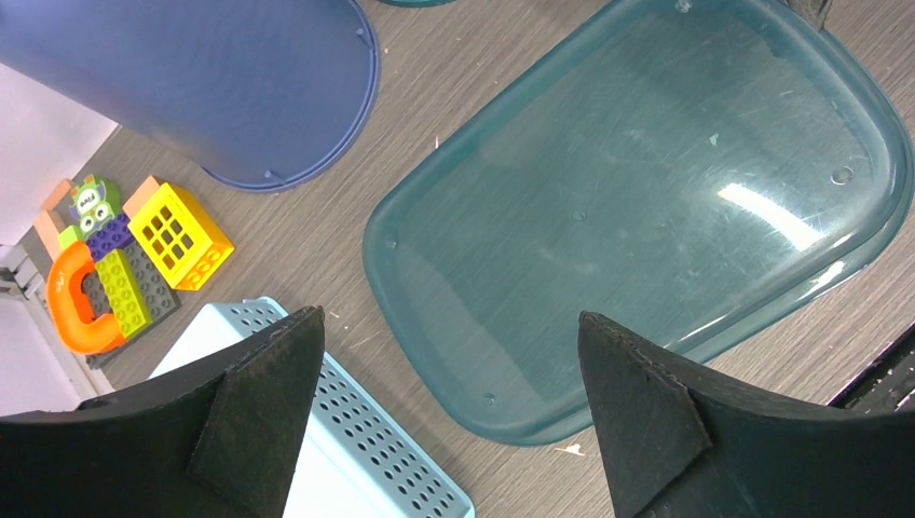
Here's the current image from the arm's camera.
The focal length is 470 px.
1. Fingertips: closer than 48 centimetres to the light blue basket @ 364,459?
yes
